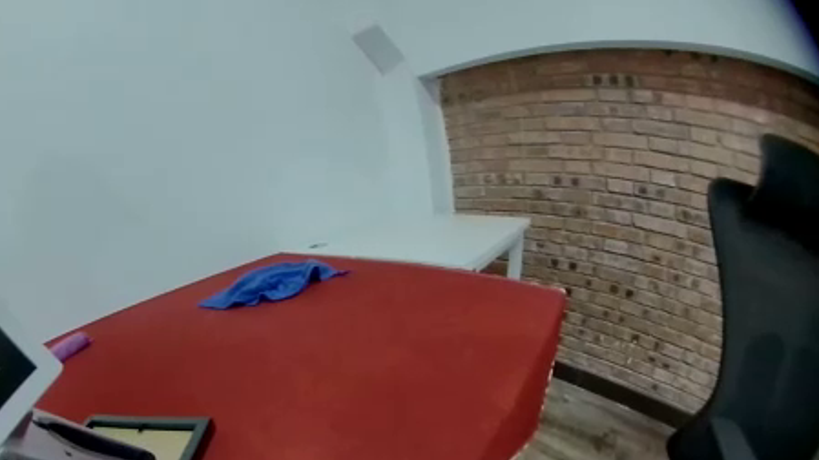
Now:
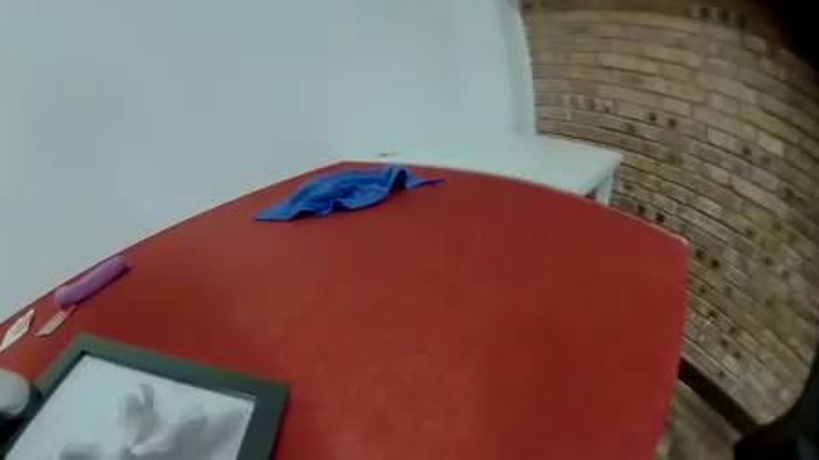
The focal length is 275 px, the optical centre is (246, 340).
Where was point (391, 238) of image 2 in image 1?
[297, 324]
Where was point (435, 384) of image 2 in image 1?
[301, 425]
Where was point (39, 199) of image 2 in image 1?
[13, 271]
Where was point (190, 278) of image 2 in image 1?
[143, 355]
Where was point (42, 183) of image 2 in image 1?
[18, 256]
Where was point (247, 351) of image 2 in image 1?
[181, 410]
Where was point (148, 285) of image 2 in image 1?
[108, 359]
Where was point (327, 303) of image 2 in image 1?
[241, 376]
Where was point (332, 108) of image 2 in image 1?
[272, 207]
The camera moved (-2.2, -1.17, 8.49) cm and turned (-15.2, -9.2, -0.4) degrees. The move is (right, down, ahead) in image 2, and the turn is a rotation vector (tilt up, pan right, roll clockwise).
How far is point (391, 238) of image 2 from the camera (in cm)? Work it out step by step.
Match in image 1: (297, 324)
Lens distortion: too large to triangulate
Depth by eye ≈ 26.6 cm
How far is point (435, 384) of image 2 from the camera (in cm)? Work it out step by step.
Match in image 1: (301, 425)
Lens distortion: too large to triangulate
Depth by eye ≈ 13.0 cm
